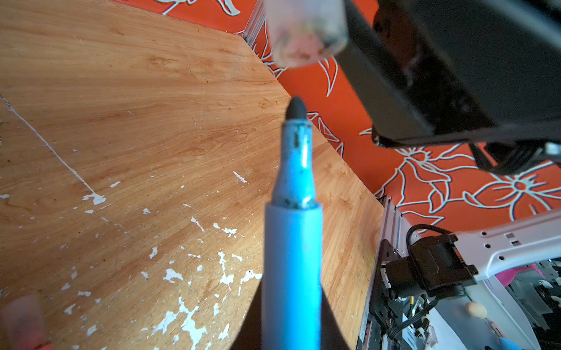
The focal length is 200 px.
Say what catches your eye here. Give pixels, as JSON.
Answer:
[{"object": "clear pen cap", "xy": [304, 33]}, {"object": "blue pen", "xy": [293, 242]}]

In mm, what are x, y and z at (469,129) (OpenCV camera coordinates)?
(58, -11, 62)

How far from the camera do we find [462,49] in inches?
1.67

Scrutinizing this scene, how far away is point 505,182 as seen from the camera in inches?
20.33

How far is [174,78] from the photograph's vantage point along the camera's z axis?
1.196 feet

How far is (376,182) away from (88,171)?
70.4 cm

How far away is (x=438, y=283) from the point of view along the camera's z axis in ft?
1.021

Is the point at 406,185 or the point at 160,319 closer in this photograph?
the point at 160,319

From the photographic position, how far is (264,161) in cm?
39.0

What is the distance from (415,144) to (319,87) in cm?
64.3

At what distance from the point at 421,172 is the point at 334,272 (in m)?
0.454

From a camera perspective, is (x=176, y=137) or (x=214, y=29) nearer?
(x=176, y=137)

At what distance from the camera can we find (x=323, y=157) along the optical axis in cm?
54.7

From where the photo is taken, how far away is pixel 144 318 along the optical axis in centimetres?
17.6

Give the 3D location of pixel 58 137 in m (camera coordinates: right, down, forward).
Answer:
(-0.244, -0.031, 0.211)

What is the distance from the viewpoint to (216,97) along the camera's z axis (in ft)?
1.343

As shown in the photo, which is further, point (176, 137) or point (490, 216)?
point (490, 216)

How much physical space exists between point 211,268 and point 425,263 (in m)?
0.342
